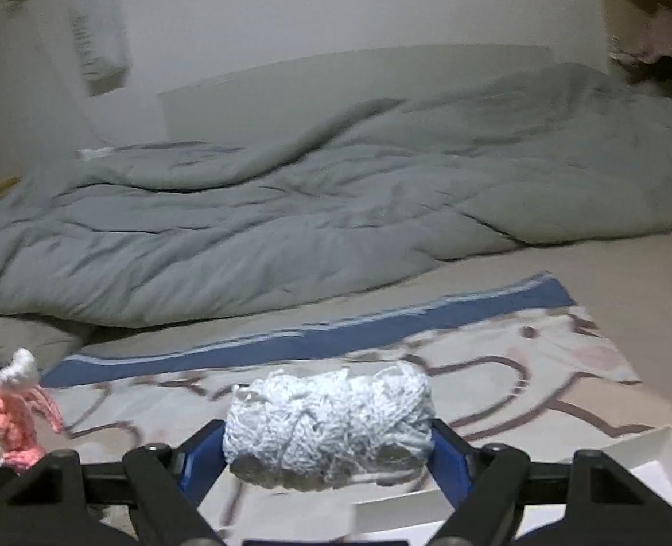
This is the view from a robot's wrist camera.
Could you estimate how far the pale blue yarn roll at (329, 431) is from the camera, in mm?
114 mm

What's the z-distance of the spot at pixel (193, 332) from the camera, in mm?
710 mm

Please determine whether the white box at (659, 474) is closer to the camera than the spot at pixel (202, 203).
yes

How far does the white box at (659, 474) sit from the pale blue yarn roll at (329, 431), in mm?
394 mm

Say whether the spot at pixel (636, 229) sits closer to the lens than the spot at pixel (185, 394) does.
no

